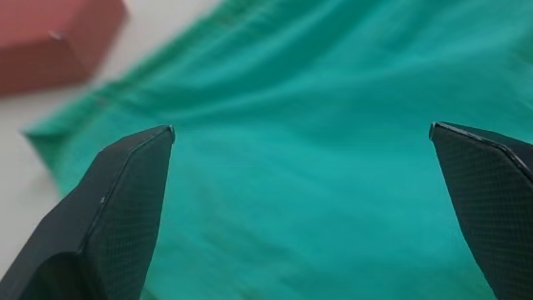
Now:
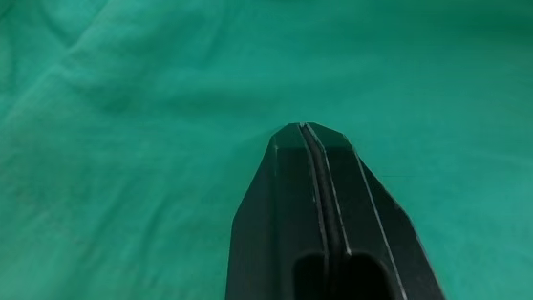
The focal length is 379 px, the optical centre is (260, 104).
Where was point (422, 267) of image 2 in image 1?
on the gripper
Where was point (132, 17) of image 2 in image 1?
[301, 98]
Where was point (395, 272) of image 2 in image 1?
on the gripper
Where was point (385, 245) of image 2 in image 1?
on the gripper
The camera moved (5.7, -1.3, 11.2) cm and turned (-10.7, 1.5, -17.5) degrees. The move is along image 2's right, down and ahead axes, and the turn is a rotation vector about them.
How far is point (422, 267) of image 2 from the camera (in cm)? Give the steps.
In image 1: it moves with the camera, so can't triangulate
Depth ≈ 5.6 cm
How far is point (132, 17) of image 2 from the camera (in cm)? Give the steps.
In image 1: (301, 98)
Lens distortion: small
Corrected for the turn = (301, 98) rotated by (10.7, -1.5, 17.5) degrees = (303, 39)
Parallax in x = 303 − 132 = 171 px
Pixels from centre = 303 − 260 = 43 px
Depth = (focal length × move right − pixels from centre × move ahead) ÷ parallax = (379 × 5.7 − 43 × 11.2) ÷ 171 = (2160.3 − 481.6) ÷ 171 = 1678.7 ÷ 171 = 9.8 cm
